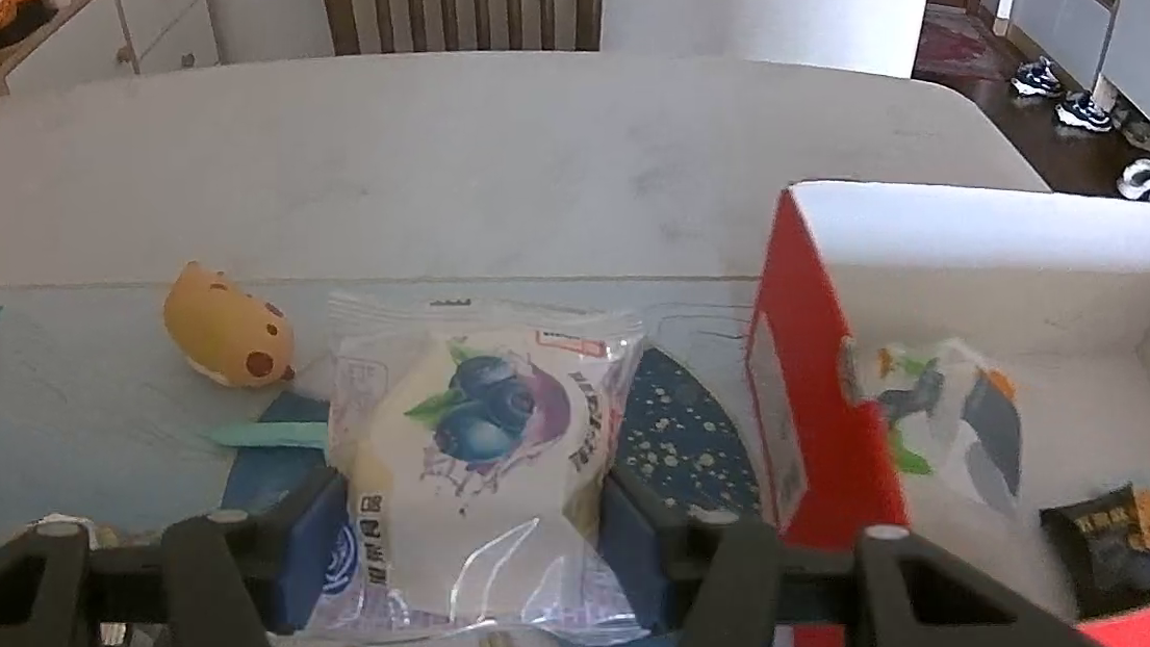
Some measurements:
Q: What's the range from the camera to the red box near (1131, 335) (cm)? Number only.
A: 34.4
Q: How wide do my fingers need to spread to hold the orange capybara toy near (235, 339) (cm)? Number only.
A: 4.7
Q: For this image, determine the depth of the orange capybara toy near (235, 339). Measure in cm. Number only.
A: 37.0
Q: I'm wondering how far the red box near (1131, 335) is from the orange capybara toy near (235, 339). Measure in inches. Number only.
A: 20.3
